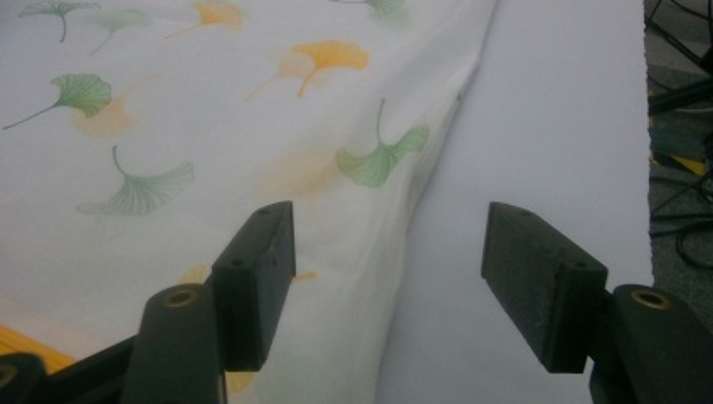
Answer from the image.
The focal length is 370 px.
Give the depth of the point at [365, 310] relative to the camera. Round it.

15 centimeters

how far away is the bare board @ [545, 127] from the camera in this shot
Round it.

20 centimeters

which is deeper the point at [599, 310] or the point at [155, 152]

the point at [155, 152]

